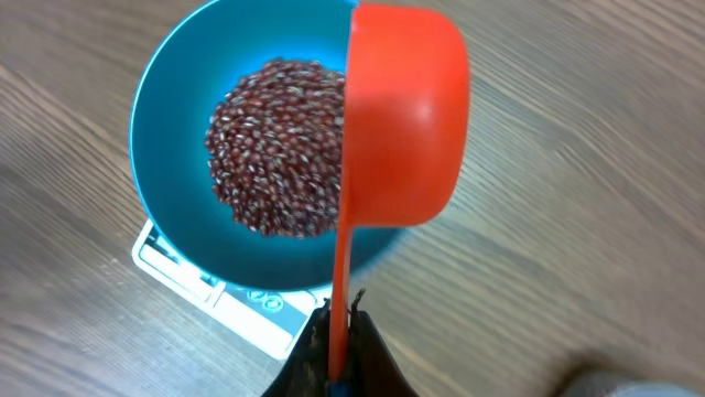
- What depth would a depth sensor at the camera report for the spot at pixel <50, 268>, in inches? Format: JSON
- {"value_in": 12.0}
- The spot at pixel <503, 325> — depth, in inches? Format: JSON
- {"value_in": 11.4}
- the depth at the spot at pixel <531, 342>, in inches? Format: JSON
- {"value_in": 11.4}
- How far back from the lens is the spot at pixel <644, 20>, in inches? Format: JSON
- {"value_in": 11.1}
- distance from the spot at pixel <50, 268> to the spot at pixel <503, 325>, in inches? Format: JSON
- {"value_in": 15.2}
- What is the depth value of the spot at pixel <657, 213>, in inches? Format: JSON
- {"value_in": 11.2}
